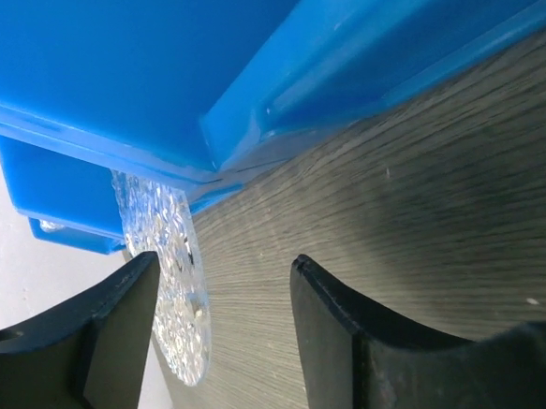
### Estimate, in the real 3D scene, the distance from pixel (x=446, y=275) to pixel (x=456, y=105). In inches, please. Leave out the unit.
1.9

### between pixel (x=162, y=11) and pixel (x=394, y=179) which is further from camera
pixel (x=394, y=179)

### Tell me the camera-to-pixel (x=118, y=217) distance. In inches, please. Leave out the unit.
9.4

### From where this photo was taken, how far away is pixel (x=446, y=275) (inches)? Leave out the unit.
4.9

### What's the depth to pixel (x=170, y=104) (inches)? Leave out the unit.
4.2

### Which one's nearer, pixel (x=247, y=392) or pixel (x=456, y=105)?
pixel (x=456, y=105)

